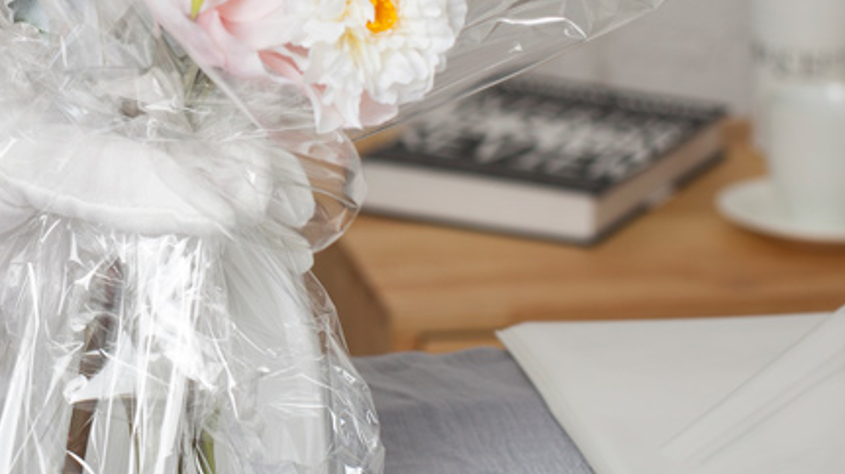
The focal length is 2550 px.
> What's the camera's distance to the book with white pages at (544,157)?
1.45 metres
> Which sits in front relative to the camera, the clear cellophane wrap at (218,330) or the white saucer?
The clear cellophane wrap
